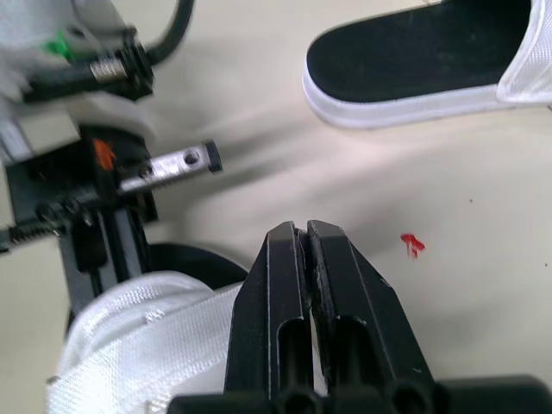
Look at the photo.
[request] From where this photo was taken, how far away is pixel (99, 247)?
A) 138 millimeters
B) 261 millimeters
[reply] A)
[request] Which is farther out, pixel (364, 226) or pixel (329, 354)?
A) pixel (364, 226)
B) pixel (329, 354)
[reply] A)
[request] Of pixel (261, 150) and pixel (102, 124), which sits deeper in the scene?
A) pixel (261, 150)
B) pixel (102, 124)
[reply] A)
[request] Pixel (384, 21) — depth?
A) 440 millimeters
B) 236 millimeters
[reply] B)
[request] Camera-to-pixel (306, 96) range?
A) 1079 millimeters
B) 2344 millimeters
C) 229 millimeters
D) 497 millimeters
[reply] C)
[request] What's the length of the vector from pixel (306, 96) to pixel (99, 247)?
A) 85 millimeters
B) 159 millimeters
[reply] B)
